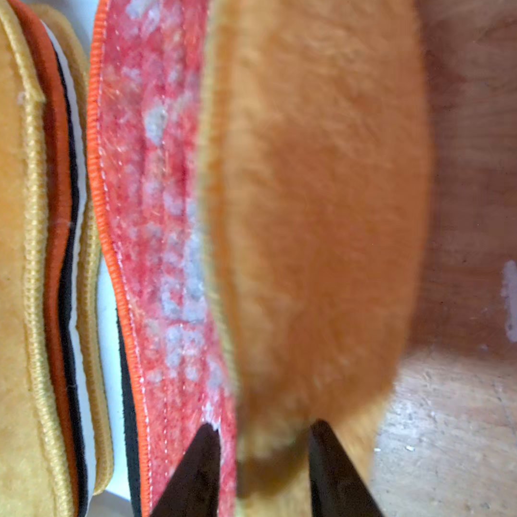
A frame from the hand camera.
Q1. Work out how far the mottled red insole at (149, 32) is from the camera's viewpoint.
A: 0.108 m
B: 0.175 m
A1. A: 0.108 m

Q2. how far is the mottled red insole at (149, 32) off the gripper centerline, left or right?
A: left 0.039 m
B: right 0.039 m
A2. A: left 0.039 m

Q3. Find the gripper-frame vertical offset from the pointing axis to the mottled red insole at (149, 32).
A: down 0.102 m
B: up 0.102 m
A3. B: up 0.102 m

